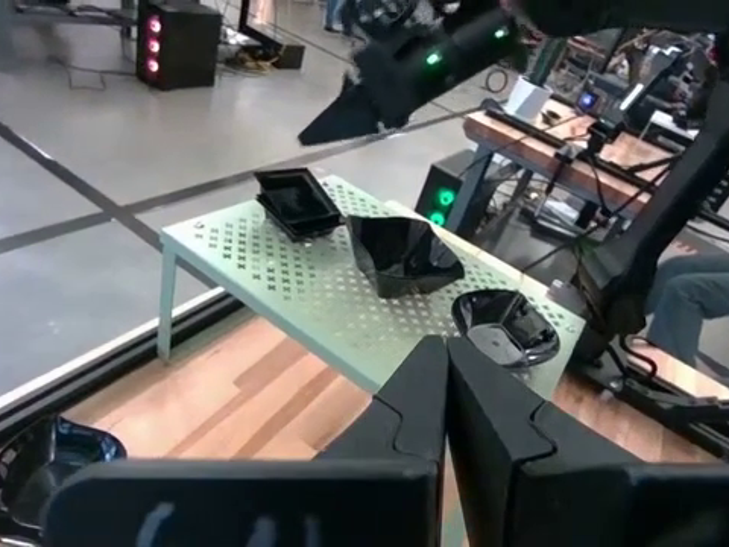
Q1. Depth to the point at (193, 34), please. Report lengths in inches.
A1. Around 134.4 in.

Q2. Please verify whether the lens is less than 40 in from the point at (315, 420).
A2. Yes.

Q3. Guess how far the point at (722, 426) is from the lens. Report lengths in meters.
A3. Around 0.611 m.

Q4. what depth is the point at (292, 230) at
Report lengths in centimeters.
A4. Around 44.2 cm.

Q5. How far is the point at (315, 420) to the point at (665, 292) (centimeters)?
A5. Around 152.5 cm.

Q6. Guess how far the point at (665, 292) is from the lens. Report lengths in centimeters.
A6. Around 157.4 cm.

